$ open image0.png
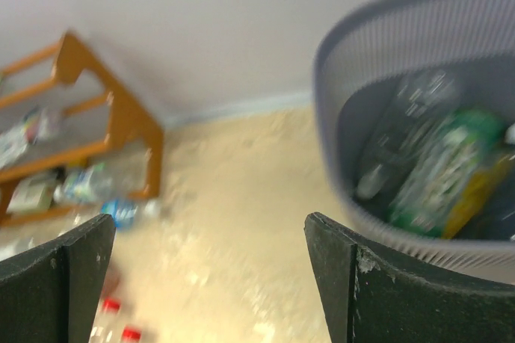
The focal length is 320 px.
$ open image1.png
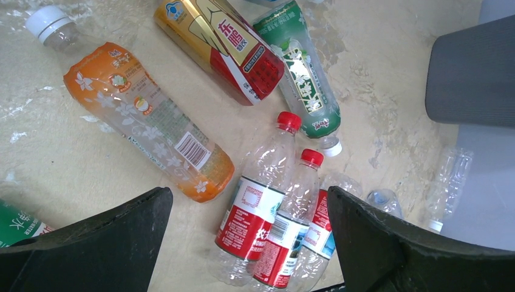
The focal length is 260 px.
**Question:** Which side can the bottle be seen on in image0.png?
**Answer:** Right.

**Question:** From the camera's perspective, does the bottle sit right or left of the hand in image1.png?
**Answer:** Left.

